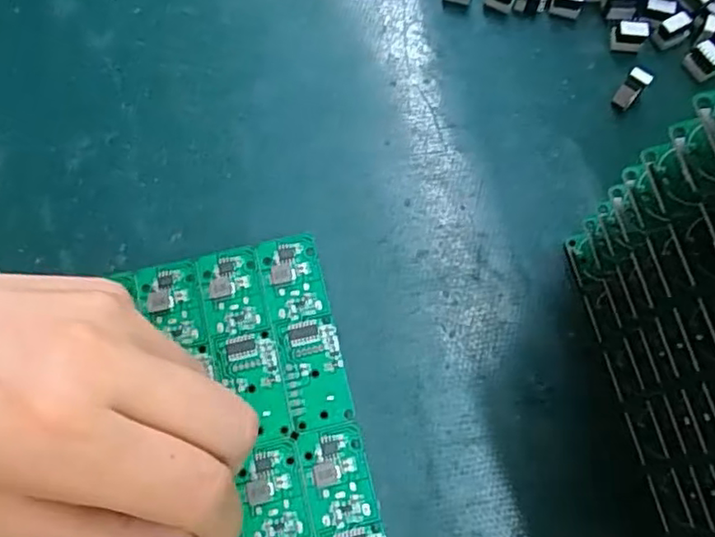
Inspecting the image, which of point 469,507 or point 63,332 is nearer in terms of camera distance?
point 63,332

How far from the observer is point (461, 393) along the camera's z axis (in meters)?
0.230

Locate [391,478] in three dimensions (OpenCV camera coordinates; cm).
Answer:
(1.2, 7.1, 22.1)

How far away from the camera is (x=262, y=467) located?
209 millimetres

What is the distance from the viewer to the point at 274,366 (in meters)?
0.221

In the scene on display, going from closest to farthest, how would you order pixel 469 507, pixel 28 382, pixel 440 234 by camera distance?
pixel 28 382 < pixel 469 507 < pixel 440 234

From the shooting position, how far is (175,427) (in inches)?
6.40

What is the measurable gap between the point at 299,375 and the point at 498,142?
0.123 m

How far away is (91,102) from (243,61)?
0.213 ft

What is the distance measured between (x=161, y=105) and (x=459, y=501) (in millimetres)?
192

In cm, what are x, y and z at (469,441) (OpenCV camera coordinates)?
(3.9, 6.0, 22.5)

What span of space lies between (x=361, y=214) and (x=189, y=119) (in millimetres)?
82

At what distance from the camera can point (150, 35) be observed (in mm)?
282

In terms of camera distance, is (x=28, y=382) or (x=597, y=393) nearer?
(x=28, y=382)

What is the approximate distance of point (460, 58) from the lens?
10.99 inches

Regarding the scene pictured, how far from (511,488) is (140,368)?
131 mm

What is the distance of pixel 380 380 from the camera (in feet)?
0.758

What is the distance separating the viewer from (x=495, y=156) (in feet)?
0.855

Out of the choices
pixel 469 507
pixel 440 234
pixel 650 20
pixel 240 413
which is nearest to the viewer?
pixel 240 413

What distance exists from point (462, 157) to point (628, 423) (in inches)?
4.59

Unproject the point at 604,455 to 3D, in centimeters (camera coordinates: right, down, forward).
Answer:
(8.5, 6.4, 22.3)

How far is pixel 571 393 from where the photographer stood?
22.9 centimetres

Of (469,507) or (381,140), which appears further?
(381,140)
